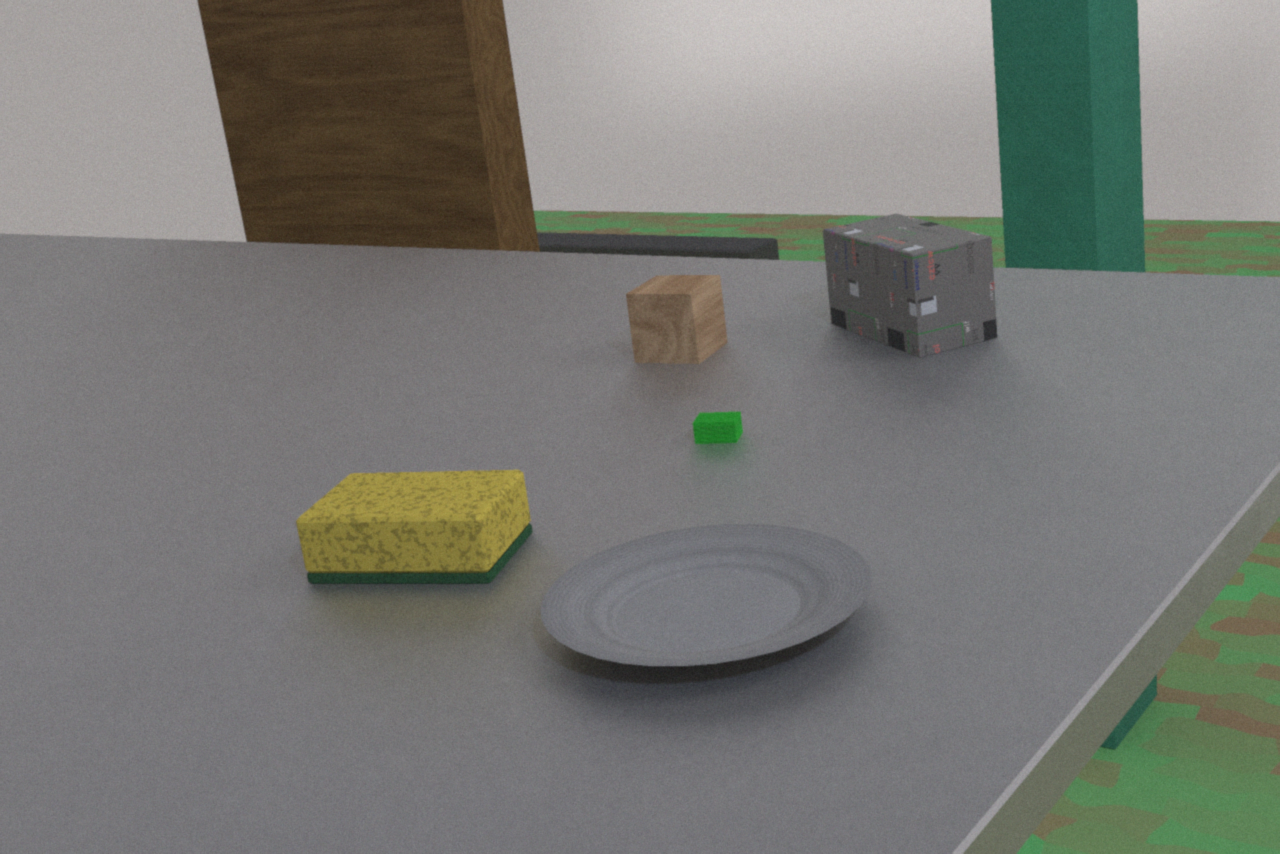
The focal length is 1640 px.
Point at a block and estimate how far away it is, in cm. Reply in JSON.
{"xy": [717, 427], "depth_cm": 100.6}
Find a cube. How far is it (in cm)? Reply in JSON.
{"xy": [677, 319], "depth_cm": 117.3}
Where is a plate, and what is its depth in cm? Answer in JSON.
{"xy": [706, 595], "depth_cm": 79.0}
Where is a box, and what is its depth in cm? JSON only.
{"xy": [911, 283], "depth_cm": 111.0}
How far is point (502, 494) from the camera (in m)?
0.86
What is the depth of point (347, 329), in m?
1.41
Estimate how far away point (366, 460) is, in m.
1.06
